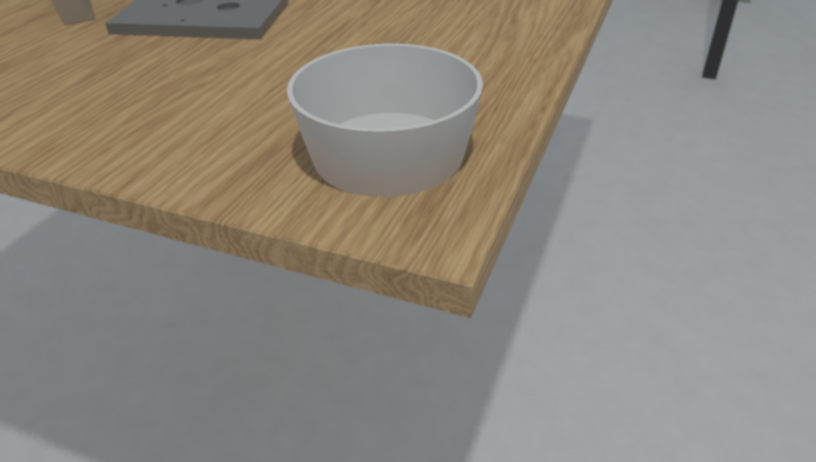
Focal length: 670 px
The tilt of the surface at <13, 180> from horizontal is 90 deg.
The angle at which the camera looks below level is 38 deg.
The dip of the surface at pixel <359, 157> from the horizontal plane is 79 deg.
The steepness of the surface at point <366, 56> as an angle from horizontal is 81 deg.
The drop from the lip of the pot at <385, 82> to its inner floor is 5 cm.
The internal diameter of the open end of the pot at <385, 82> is 13 cm.
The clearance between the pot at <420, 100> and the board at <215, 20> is 20 cm.
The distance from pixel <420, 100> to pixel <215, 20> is 29 cm.
